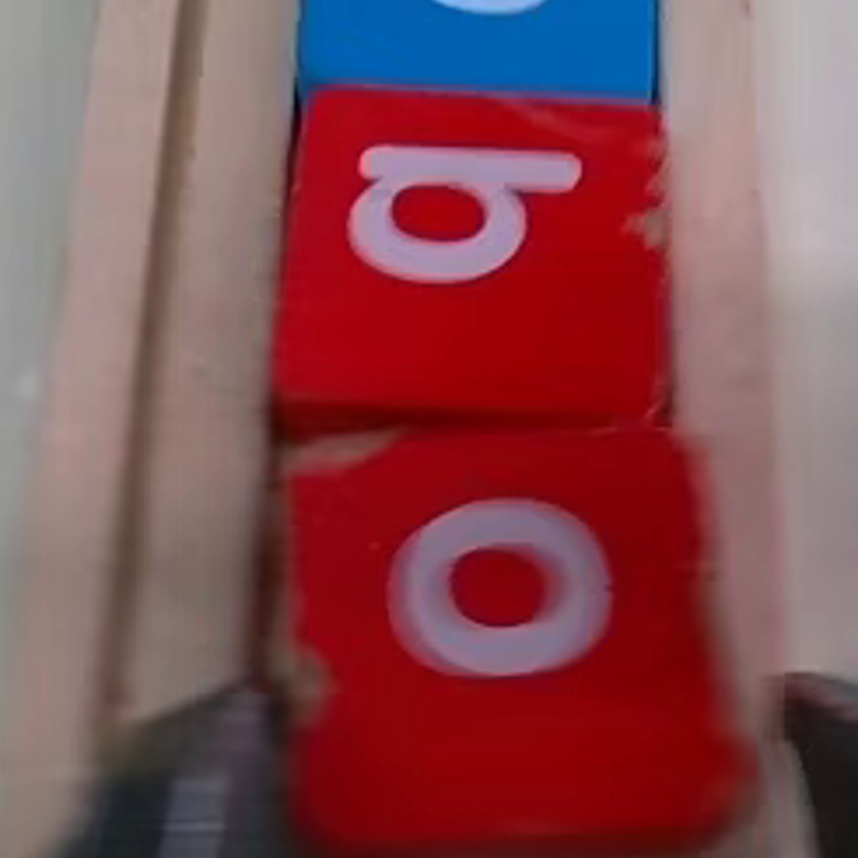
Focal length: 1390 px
| width across the red letter block at <478, 278> | 3 cm. |
